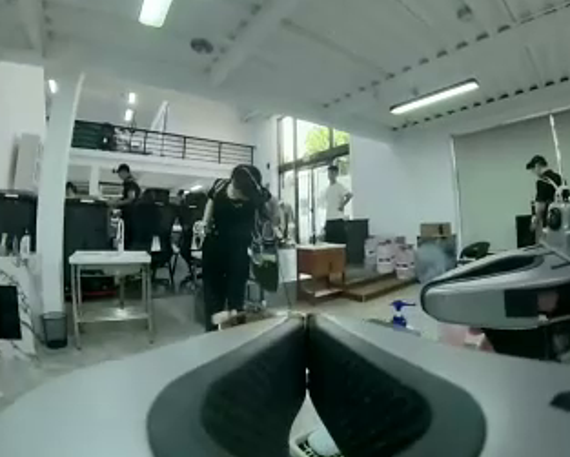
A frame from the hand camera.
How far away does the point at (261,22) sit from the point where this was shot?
2.0 m.
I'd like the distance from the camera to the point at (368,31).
2.3 m.
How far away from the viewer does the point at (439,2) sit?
1.7 m.
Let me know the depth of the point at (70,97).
2.3 m.
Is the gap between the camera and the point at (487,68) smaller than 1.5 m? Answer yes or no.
No.
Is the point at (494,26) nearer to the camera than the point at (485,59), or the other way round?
The point at (494,26).
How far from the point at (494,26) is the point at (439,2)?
0.8 m.
